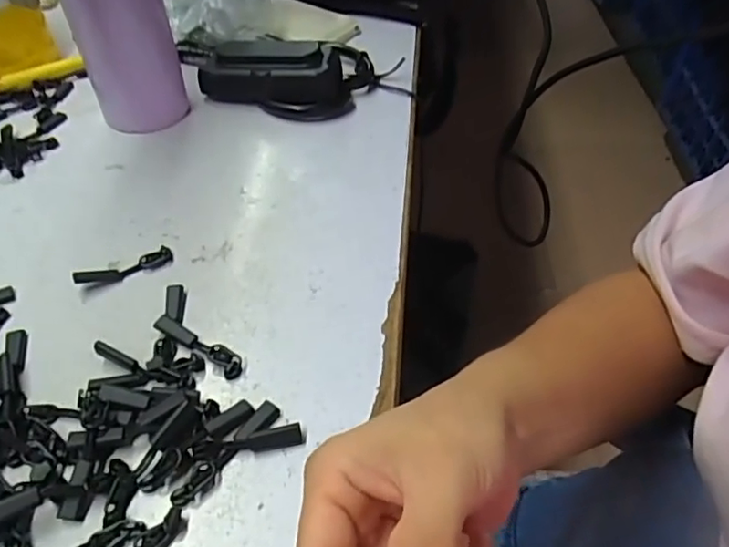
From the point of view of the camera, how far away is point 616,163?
2299 mm

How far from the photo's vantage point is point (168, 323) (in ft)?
0.990

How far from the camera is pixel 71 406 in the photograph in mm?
272

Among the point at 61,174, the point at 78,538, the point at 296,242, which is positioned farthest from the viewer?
the point at 61,174

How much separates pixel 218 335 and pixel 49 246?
0.130 metres

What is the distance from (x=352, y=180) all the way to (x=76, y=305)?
190mm

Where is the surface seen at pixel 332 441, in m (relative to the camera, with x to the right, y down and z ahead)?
(-0.012, 0.062, 0.213)

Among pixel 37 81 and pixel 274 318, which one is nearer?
pixel 274 318

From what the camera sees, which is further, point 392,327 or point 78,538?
point 392,327

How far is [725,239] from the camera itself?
0.256 m

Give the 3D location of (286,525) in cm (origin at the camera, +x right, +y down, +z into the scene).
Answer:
(-3.3, 10.6, 24.0)

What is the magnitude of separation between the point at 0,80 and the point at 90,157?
12.4 centimetres

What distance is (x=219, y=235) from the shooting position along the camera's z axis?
354mm

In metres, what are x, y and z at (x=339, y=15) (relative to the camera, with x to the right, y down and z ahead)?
(-0.023, -0.243, 0.545)

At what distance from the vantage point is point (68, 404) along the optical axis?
27.3cm

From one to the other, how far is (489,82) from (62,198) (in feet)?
1.669

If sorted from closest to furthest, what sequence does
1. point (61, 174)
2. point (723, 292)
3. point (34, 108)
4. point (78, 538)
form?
point (78, 538)
point (723, 292)
point (61, 174)
point (34, 108)

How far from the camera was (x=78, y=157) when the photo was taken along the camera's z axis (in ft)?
1.337

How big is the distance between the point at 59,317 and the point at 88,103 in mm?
217

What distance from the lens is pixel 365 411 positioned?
0.277 metres

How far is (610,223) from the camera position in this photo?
243.3cm

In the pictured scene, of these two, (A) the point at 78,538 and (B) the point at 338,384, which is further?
(B) the point at 338,384

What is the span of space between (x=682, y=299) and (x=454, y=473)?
0.175m
